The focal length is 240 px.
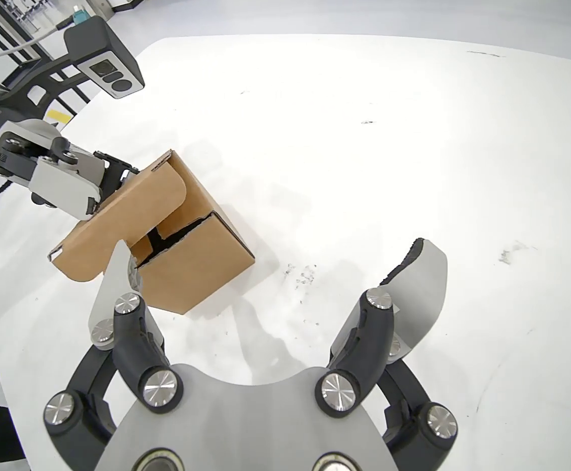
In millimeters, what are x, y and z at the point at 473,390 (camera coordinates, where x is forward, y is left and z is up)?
(141, -105, -87)

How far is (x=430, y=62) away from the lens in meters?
0.26

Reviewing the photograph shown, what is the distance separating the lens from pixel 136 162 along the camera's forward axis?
309mm

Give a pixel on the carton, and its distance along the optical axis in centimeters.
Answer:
[191, 263], 16.3 centimeters

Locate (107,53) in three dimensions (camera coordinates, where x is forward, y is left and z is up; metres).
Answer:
(0.158, 0.134, 0.137)

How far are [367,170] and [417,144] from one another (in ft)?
0.16

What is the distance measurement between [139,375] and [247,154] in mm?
239

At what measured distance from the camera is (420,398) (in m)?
0.08

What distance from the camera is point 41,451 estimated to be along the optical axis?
0.577ft

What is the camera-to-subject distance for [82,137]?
1.248 ft

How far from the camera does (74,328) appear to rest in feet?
0.73

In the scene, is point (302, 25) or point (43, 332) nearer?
point (43, 332)

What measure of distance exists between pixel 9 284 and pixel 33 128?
0.846 feet

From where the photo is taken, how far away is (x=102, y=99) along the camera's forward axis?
0.42m

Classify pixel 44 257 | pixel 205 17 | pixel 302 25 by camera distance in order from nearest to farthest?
pixel 44 257 < pixel 302 25 < pixel 205 17

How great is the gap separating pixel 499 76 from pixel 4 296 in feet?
2.02

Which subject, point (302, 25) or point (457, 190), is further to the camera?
point (302, 25)

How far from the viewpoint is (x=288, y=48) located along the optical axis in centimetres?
33.7
